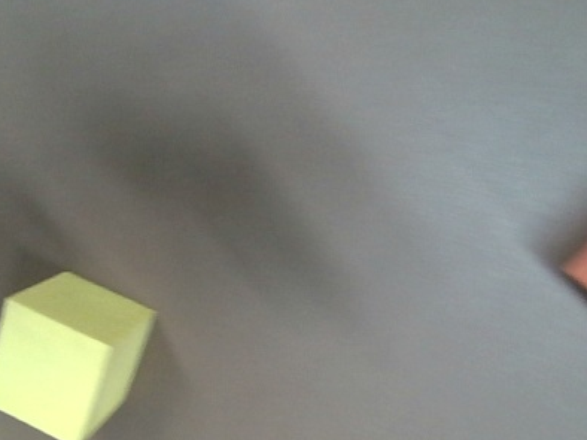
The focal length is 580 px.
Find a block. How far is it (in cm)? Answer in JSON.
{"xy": [70, 339], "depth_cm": 28.6}
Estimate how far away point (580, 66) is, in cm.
26.1
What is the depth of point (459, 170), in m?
0.282
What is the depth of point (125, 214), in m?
0.328
